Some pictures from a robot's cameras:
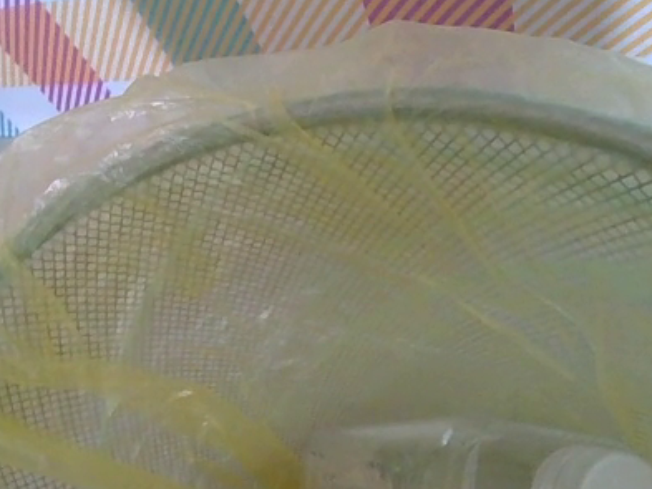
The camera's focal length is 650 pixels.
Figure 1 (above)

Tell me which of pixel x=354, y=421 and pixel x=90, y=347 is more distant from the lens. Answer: That would be pixel x=354, y=421.
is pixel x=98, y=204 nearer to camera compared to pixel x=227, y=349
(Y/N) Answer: Y
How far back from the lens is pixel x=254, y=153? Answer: I'd say 0.185 m.
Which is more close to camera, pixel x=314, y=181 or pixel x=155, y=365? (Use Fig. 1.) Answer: That's pixel x=314, y=181.
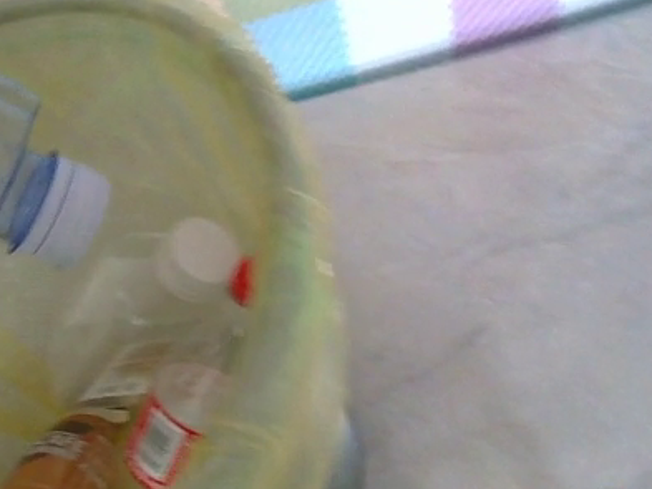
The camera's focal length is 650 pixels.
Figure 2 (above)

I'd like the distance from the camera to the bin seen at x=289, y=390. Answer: Roughly 0.154 m from the viewpoint.
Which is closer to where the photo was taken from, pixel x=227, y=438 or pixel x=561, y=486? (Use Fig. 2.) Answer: It looks like pixel x=227, y=438 is nearer.
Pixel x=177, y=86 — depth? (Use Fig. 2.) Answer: Somewhere near 0.259 m.
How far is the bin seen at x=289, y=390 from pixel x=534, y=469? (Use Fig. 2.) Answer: 0.289 m or so.
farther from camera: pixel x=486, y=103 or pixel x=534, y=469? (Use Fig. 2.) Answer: My answer is pixel x=486, y=103.
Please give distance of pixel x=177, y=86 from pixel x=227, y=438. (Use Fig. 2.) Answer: The distance is about 0.161 m.
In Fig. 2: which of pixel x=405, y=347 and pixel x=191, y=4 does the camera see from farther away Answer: Pixel x=405, y=347, I'd say.
